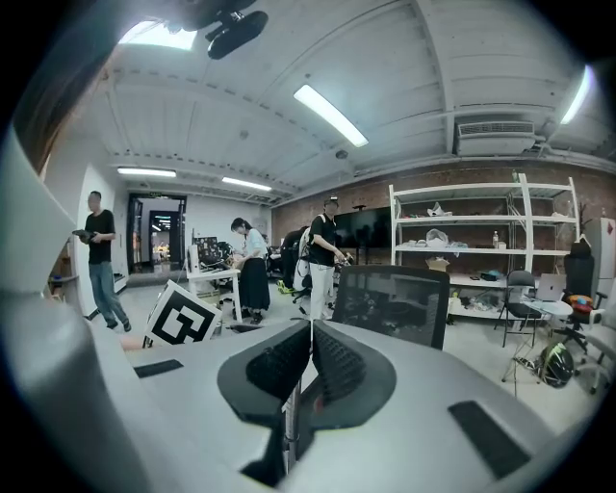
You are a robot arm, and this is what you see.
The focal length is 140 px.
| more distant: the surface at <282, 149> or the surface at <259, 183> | surface at <259, 183> |
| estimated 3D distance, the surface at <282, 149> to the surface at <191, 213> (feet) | 11.7 |
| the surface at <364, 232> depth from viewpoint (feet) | 9.0 |
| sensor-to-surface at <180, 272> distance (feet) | 12.0 |
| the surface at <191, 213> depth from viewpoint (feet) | 12.4 |
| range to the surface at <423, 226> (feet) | 7.4 |
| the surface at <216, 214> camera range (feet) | 14.1 |
